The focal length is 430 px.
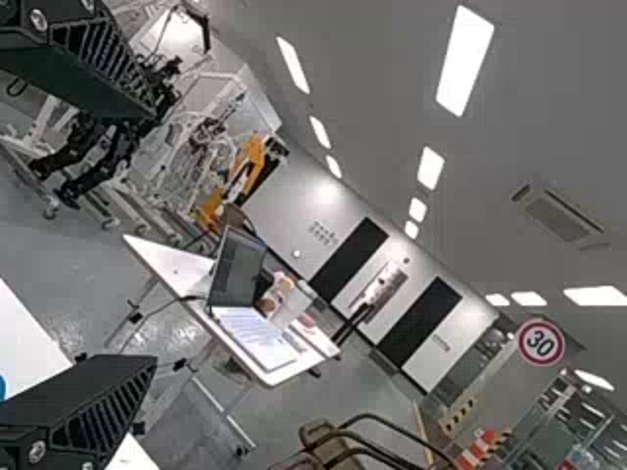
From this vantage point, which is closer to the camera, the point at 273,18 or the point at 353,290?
the point at 273,18

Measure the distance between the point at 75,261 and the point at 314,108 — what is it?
4624 millimetres

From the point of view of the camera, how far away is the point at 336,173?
27.423ft

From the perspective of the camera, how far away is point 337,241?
8436 millimetres

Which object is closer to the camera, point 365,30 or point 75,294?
point 75,294

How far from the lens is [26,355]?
42.5 centimetres

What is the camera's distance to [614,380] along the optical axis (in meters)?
7.259

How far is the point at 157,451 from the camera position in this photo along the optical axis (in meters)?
1.667

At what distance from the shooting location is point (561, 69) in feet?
8.173

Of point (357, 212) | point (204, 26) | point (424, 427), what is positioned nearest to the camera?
point (204, 26)

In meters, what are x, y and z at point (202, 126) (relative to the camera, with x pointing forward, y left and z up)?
(4.433, 1.154, 1.138)

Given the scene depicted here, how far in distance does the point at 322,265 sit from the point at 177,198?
3.571 metres

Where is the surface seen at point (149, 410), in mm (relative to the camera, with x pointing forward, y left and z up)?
(1151, 444, -477)

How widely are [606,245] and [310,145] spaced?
5.539 metres

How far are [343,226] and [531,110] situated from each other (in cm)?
554.9

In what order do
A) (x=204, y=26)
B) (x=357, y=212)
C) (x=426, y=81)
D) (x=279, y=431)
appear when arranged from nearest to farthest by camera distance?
(x=279, y=431)
(x=204, y=26)
(x=426, y=81)
(x=357, y=212)

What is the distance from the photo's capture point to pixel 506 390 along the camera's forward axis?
23.741ft

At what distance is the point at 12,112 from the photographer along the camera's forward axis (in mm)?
4196

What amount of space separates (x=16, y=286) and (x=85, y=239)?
105.1cm

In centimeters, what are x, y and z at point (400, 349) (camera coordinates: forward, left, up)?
(883.1, -181.2, -238.0)

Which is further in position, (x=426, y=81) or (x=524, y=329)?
(x=524, y=329)

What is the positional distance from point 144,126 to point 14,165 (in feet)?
3.012

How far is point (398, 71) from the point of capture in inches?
152.63
